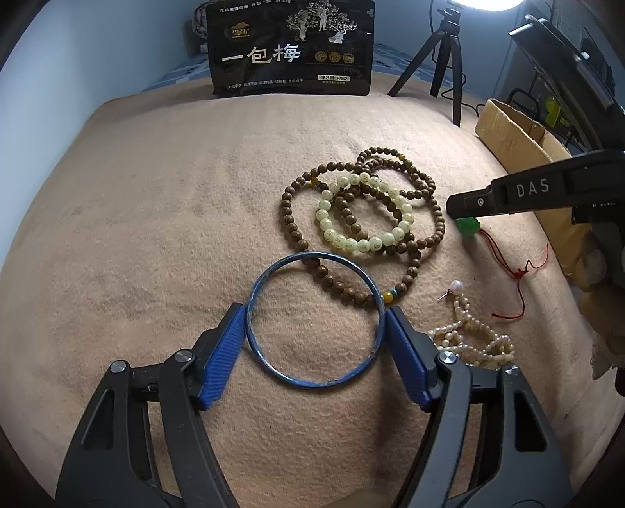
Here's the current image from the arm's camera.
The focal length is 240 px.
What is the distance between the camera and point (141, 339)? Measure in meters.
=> 0.100 meters
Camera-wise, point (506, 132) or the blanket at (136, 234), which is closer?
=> The blanket at (136, 234)
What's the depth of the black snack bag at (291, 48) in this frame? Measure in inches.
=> 9.9 inches
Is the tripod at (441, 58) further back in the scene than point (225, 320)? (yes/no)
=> Yes
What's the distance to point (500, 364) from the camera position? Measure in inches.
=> 3.8 inches
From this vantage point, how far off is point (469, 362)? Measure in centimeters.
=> 10.2 centimeters
